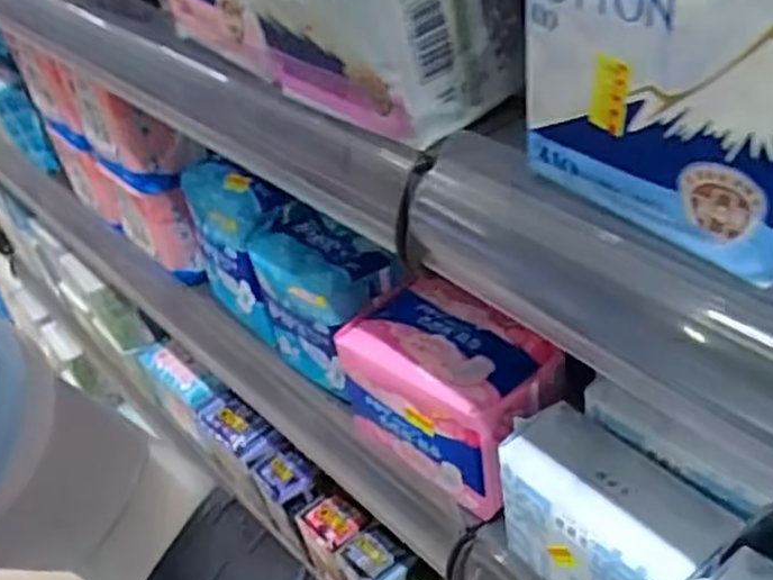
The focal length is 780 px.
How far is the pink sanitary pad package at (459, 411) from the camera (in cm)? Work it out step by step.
Endpoints: (341, 326), (512, 429)
Physical size ≈ 12.0 cm
Size in the image = √((512 − 341)² + (429 − 326)²) = 200 px
Depth = focal length × physical size / size in the image = 780 × 12.0 / 200 = 46.8 cm
